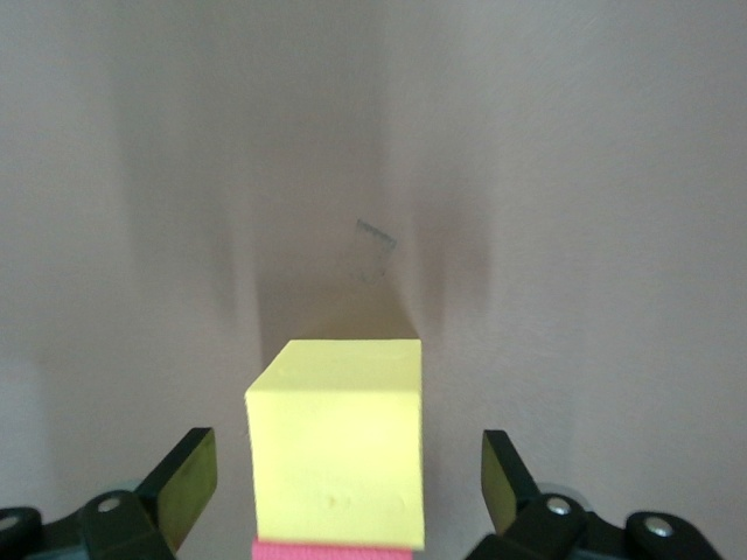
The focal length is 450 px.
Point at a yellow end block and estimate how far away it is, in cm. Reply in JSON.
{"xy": [336, 442], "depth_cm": 15.0}
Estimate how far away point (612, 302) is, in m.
0.197
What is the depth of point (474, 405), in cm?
21.2
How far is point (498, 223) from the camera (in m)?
0.195
